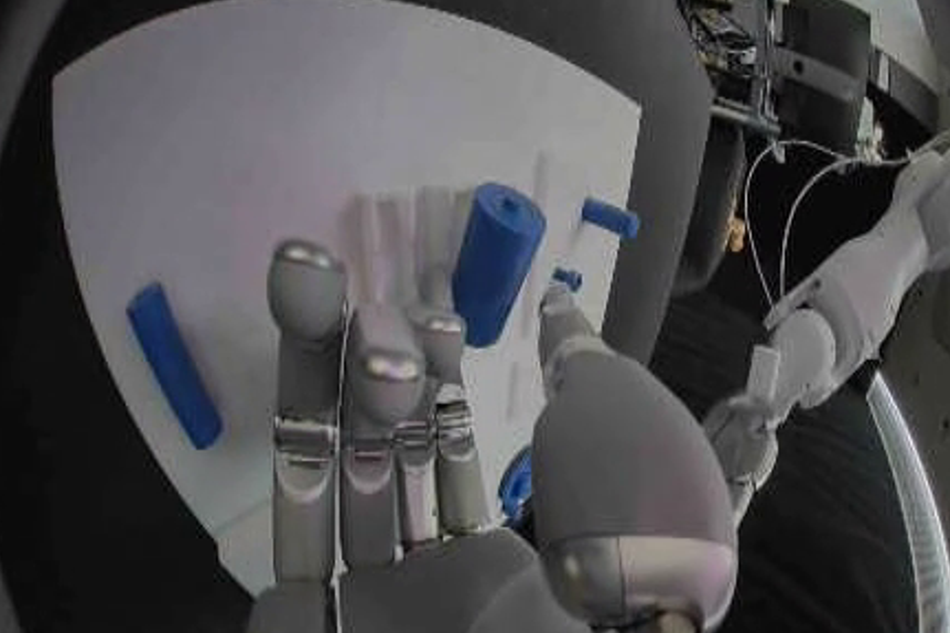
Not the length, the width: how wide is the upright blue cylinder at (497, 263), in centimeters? Looks like 3.1cm.
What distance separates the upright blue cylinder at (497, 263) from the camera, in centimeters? Its depth is about 12.4cm.
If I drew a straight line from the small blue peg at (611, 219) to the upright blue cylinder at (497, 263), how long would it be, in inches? Approximately 4.6in.
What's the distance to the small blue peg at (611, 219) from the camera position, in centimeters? I'd estimate 19.0cm.
